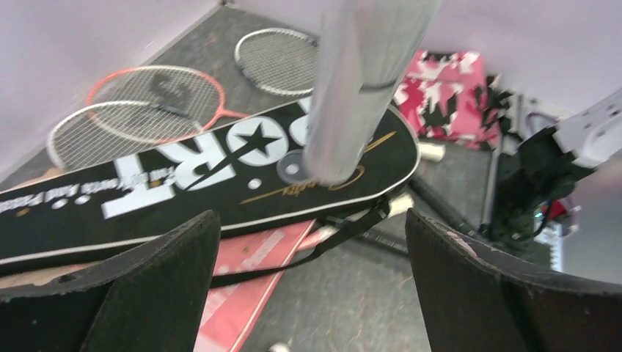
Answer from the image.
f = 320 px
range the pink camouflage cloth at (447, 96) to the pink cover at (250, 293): 52.9 cm
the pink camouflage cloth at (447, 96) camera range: 64.2 cm
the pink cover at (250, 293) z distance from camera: 38.5 cm
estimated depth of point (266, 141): 51.8 cm
